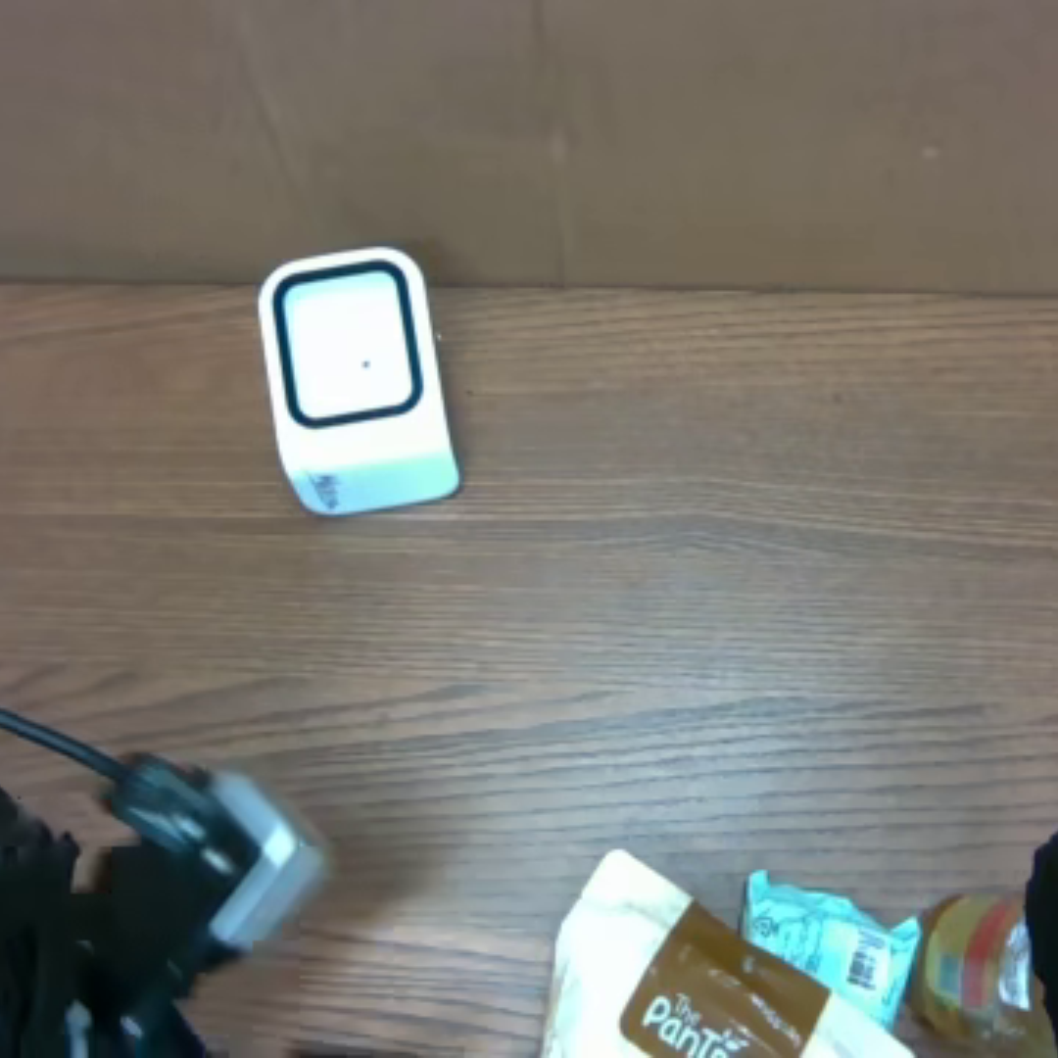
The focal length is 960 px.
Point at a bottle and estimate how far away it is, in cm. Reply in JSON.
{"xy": [977, 997], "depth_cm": 36.1}
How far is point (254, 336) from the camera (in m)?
0.60
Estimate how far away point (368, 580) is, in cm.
53.3
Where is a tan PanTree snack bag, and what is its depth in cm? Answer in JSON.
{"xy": [671, 988], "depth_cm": 40.1}
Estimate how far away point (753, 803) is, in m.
0.47
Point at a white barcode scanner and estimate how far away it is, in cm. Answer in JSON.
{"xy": [351, 351], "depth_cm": 50.1}
